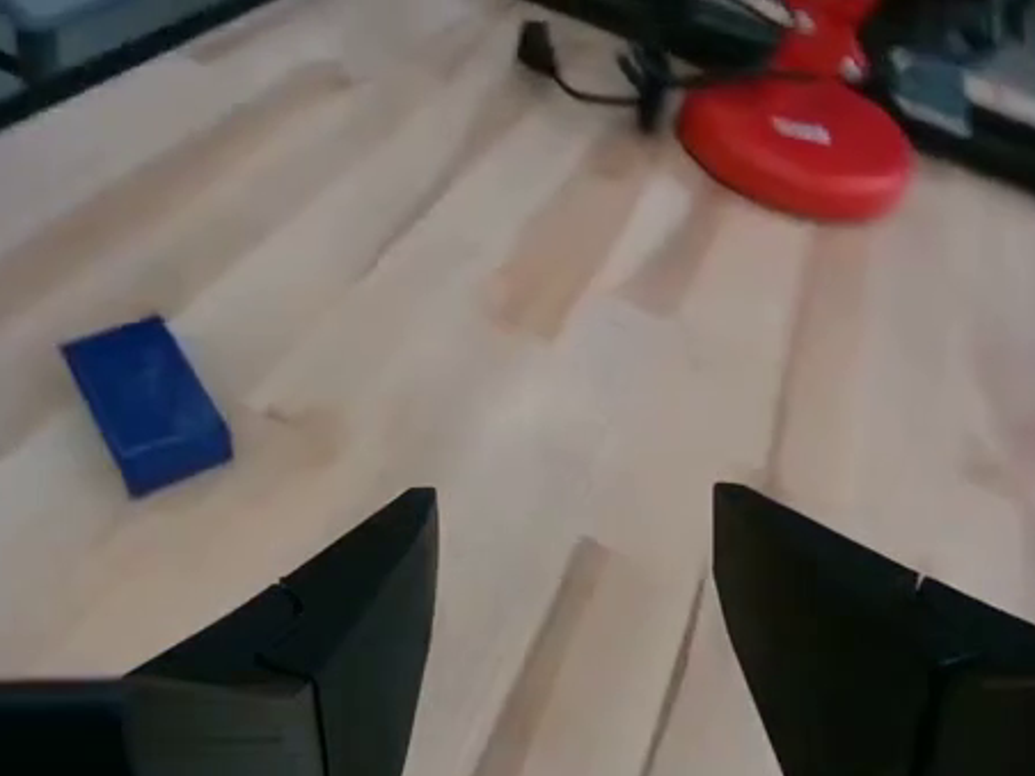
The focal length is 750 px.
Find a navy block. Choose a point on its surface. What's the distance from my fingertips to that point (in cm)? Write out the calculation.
Where the fingertips would meet: at (592, 526), depth ≈ 10.9 cm
Navy block: at (147, 404), depth ≈ 24.2 cm
Forward = object depth − fingertip depth = 24.2 − 10.9 = 13.3 cm
Right of the fingertips ≈ -13.1 cm
Down from the fingertips ≈ -1.7 cm
Total distance = √(forward² + right² + down²) = √(13.3² + (-13.1)² + (-1.7)²) = 18.7 cm
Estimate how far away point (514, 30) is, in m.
0.515
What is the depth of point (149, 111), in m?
0.373
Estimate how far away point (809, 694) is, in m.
0.079
